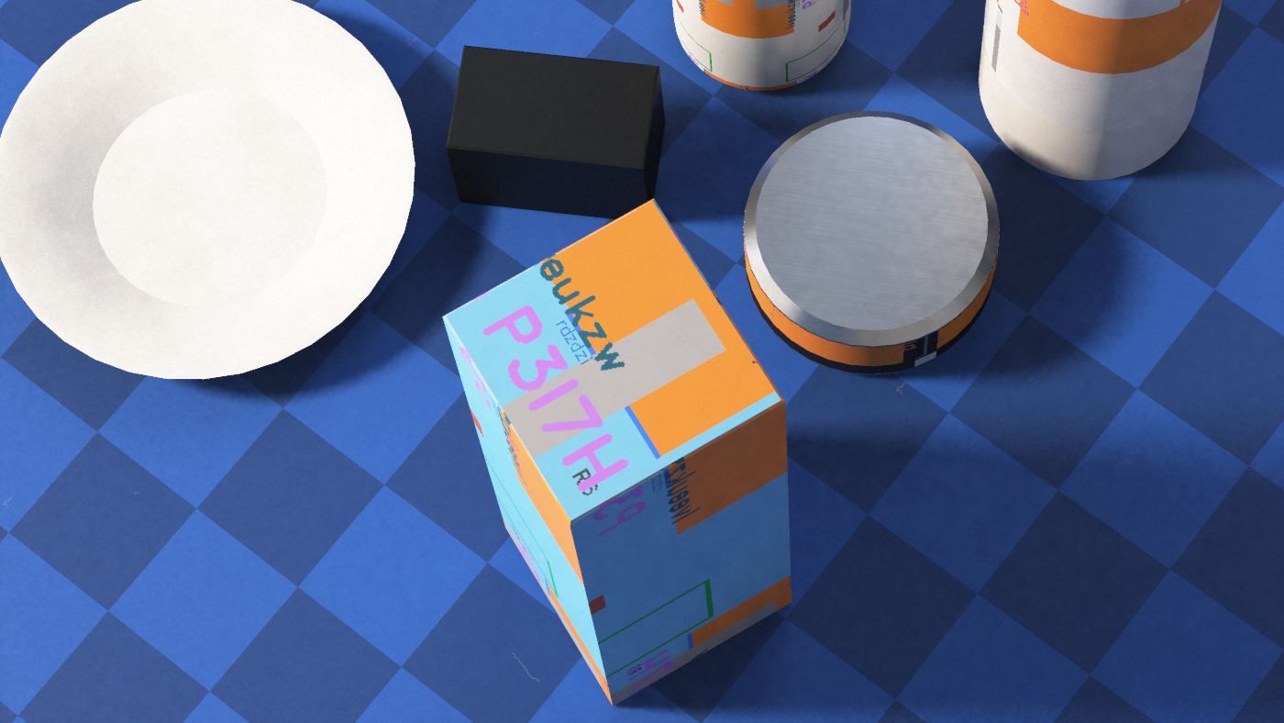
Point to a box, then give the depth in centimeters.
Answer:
(631, 448), 88.5 centimeters

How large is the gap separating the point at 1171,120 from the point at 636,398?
28.5cm

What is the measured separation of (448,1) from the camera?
3.788 ft

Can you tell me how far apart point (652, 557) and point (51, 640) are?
9.55 inches

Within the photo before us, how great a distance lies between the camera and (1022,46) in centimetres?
104.9

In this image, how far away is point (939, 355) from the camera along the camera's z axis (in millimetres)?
1094

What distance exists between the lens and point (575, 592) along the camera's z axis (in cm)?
96.9

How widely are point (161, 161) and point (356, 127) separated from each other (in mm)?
70

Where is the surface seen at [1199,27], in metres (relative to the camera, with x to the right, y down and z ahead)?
(0.177, -0.106, 1.032)

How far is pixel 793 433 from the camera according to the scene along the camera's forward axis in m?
1.091

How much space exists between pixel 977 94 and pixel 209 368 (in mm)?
281

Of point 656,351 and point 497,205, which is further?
point 497,205

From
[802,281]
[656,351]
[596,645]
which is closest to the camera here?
[656,351]

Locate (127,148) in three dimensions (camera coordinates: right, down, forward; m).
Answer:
(-0.180, -0.074, 1.136)

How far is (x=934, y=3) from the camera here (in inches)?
45.06

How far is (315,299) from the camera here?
110.2cm

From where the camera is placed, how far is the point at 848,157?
108.7 cm
